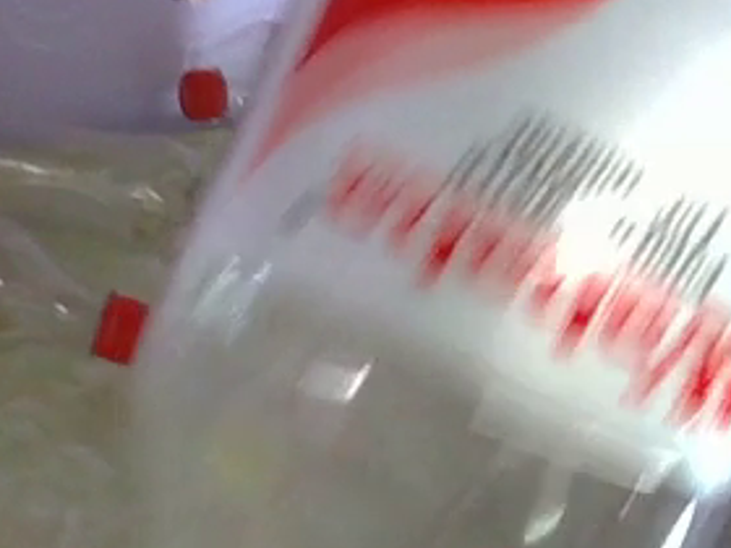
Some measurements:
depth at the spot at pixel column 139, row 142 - 0.62 metres.
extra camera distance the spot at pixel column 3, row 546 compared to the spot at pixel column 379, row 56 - 0.30 metres.
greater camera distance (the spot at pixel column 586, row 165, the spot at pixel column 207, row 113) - The spot at pixel column 207, row 113.
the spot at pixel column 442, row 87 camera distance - 0.09 metres.
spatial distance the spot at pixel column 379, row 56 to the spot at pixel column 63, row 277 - 0.45 metres.
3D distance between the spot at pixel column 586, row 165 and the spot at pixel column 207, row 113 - 0.55 metres.
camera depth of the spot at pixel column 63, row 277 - 0.51 metres.
